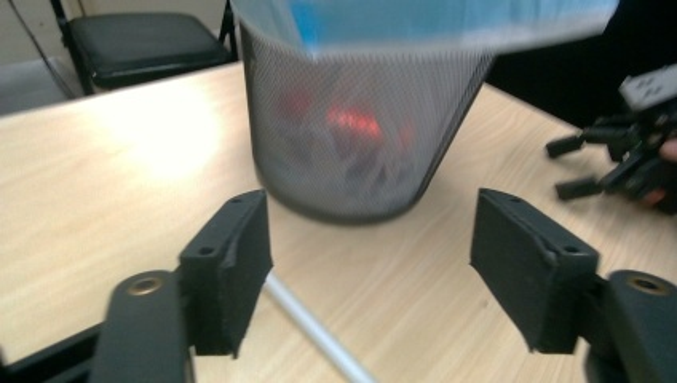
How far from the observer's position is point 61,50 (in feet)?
4.04

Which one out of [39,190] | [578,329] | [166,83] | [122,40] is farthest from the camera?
[122,40]

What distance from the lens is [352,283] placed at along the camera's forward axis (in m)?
0.28

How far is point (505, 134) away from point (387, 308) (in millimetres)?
341

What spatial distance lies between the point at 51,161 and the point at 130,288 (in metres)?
0.34

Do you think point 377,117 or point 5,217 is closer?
point 377,117

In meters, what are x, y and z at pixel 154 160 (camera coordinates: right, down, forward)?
(-0.183, -0.031, 0.341)

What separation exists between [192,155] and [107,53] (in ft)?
2.79

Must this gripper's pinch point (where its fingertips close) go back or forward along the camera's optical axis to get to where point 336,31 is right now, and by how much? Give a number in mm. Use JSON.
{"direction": "forward", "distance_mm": 58}

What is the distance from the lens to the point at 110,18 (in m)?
1.10

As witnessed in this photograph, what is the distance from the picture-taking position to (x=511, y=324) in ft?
0.89

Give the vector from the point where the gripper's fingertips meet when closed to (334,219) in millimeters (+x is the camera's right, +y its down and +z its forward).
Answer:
(-13, 17, 196)

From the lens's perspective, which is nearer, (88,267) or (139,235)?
(88,267)

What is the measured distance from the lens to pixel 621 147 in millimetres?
397

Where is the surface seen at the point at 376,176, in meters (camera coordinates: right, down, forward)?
(0.030, -0.013, 0.283)

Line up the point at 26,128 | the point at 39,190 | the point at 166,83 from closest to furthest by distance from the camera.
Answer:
1. the point at 39,190
2. the point at 26,128
3. the point at 166,83

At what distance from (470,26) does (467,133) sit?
0.32 m

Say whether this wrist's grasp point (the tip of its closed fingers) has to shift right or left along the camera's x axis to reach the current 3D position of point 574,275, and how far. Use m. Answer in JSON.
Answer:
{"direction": "right", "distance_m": 0.037}

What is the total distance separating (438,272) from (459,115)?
0.13m

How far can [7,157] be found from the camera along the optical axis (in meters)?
0.31

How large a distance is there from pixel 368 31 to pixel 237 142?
9.73 inches

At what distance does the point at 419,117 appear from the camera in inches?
9.62

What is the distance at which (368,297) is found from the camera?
0.881 feet

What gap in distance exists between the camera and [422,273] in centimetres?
29.3

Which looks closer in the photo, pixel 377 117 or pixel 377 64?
pixel 377 64

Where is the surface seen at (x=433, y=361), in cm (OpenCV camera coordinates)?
(6.6, 11.9, 24.1)

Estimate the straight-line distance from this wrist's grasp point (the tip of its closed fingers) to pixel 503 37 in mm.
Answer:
125
